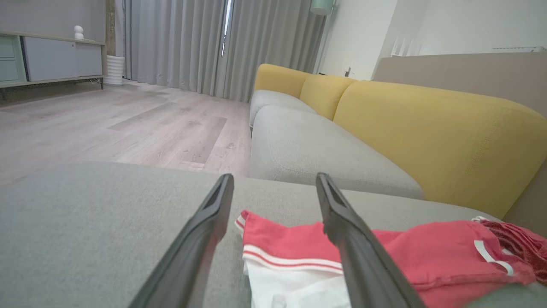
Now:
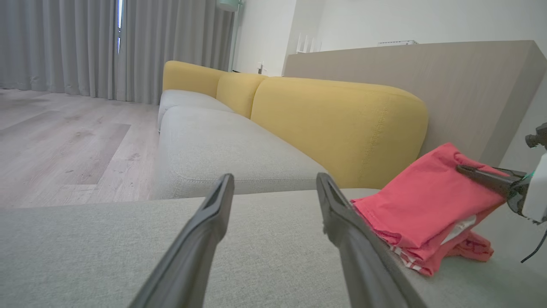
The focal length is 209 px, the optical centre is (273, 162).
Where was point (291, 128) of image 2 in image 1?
[378, 135]
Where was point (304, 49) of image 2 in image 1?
[400, 53]
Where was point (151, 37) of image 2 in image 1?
[249, 42]
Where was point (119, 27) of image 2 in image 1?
[225, 34]
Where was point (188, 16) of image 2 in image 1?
[282, 22]
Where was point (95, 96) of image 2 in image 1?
[200, 92]
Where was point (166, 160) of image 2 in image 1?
[267, 151]
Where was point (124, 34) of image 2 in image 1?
[228, 40]
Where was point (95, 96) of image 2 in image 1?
[201, 92]
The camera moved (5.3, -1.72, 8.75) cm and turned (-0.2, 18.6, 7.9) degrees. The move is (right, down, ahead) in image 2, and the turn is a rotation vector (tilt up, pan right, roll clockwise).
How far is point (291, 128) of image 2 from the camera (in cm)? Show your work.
Same point in image 1: (378, 135)
Lens distortion: small
With the camera's turn undone = (378, 135) rotated by (0.2, -18.6, -7.9) degrees = (299, 128)
Parallax in x = 299 - 291 = 8 px, too small to triangulate
Depth by eye ≈ 109.3 cm
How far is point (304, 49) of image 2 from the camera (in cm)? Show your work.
Same point in image 1: (400, 53)
Lens distortion: small
With the camera's turn undone = (400, 53) rotated by (0.2, -18.6, -7.9) degrees = (307, 54)
Parallax in y = 54 - 49 = 5 px, too small to triangulate
Depth by eye ≈ 175.2 cm
